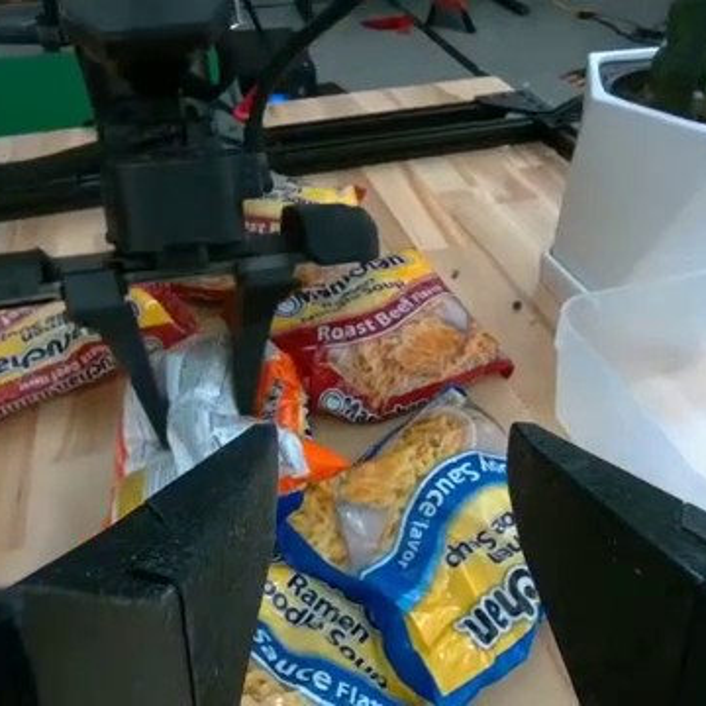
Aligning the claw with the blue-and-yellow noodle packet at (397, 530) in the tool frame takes 0.7 cm to the right and 9.4 cm down.
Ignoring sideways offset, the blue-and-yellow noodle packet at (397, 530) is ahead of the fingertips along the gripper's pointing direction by 11.1 cm.
